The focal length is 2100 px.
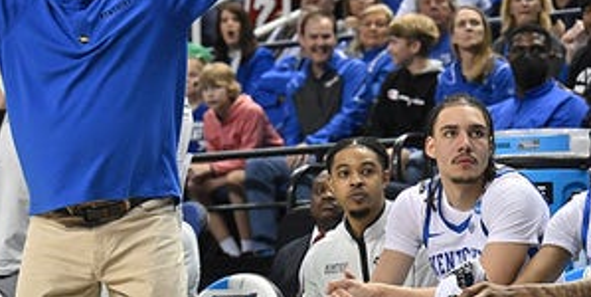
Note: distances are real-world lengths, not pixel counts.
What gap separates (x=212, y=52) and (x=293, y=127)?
121 centimetres

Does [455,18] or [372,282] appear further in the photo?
[455,18]

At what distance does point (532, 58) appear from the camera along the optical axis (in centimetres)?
967

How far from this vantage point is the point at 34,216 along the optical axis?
6.17 m

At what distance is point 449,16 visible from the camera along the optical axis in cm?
1171

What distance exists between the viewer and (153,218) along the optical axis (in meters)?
6.07

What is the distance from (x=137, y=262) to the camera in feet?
19.8

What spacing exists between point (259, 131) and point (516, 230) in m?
4.39

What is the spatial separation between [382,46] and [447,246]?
4.69 metres

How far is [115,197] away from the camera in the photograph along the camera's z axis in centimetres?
601

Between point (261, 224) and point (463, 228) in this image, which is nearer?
point (463, 228)

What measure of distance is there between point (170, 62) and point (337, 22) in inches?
294

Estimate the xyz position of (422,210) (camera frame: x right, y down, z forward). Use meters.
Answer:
(0.44, 0.22, 7.36)

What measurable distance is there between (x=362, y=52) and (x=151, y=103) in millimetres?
6320

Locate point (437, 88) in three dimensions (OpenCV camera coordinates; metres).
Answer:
(0.72, -0.30, 10.57)

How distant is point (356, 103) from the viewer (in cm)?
1106

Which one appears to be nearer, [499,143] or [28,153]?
[28,153]

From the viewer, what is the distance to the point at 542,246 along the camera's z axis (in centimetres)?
707

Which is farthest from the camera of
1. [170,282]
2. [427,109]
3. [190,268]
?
[427,109]

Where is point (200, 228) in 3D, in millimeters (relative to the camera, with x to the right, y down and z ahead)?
(-469, 395, 10359)

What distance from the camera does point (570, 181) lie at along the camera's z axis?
319 inches

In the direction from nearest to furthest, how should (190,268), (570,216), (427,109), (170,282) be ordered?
(170,282) < (570,216) < (190,268) < (427,109)

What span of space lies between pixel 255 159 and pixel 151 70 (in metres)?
4.88
